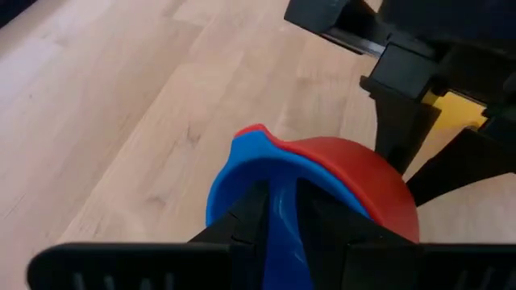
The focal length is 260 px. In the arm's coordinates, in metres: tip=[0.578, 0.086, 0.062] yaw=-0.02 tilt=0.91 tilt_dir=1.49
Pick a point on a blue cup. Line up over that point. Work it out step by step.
Blue cup: at (241, 174)
Spot straight below the gripper: (284, 193)
Error right in the image ≈ -0.018 m
Error up in the image ≈ 0.006 m
Image right, in the arm's axes = (cos(yaw), sin(yaw)) = (cos(-0.02), sin(-0.02)) = (1.000, -0.020)
Image up, in the arm's axes = (-sin(yaw), cos(yaw)) = (0.020, 1.000)
Move = error right × image right + error up × image up = -0.018 × (1.000, -0.020) + 0.006 × (0.020, 1.000) = (-0.018, 0.006) m
Target = tip + move = (0.578, 0.086) + (-0.018, 0.006) = (0.560, 0.092) m
Length of the move = √((-0.018)² + 0.006²) = 0.019 m
Lined up to begin with (within 0.02 m)? 0.019 < 0.02, so yes
